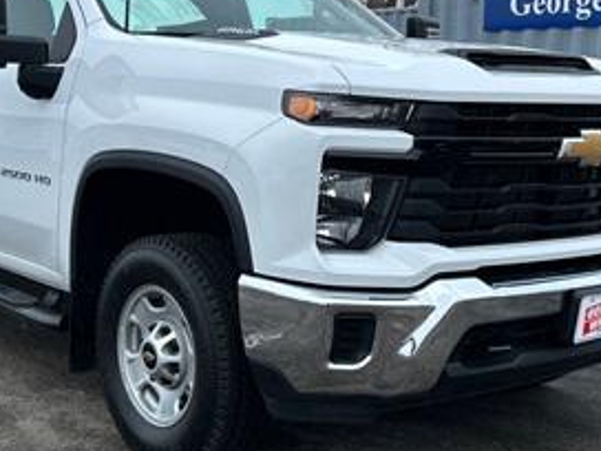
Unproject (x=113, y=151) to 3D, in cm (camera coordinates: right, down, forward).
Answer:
(-70, -28, 386)

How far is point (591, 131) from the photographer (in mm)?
3631

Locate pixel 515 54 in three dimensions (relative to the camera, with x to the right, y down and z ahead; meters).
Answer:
(0.77, -0.61, 3.75)

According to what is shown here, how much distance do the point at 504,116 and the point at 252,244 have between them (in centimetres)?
90

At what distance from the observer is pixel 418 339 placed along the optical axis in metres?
3.20

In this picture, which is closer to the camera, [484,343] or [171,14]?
[484,343]

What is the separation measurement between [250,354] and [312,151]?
689 mm

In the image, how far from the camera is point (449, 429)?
4.45 metres

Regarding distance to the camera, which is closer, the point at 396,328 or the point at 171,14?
the point at 396,328

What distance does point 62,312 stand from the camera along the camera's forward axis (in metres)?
4.34

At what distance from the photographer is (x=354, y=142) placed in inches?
124

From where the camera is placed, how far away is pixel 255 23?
4.53 meters

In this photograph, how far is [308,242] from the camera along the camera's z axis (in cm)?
321

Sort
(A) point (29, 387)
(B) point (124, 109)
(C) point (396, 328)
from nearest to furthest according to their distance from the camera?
(C) point (396, 328) → (B) point (124, 109) → (A) point (29, 387)

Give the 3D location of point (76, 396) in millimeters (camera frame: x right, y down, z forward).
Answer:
(-1023, 779, 4761)

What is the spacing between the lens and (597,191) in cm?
378

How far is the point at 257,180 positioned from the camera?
3.28 m

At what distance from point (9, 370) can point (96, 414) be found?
861 millimetres

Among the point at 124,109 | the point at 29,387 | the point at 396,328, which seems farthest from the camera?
the point at 29,387

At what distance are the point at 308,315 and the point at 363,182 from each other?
436mm

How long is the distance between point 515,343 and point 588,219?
583 millimetres

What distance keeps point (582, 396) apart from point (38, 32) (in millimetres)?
2978

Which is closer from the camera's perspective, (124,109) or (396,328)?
(396,328)
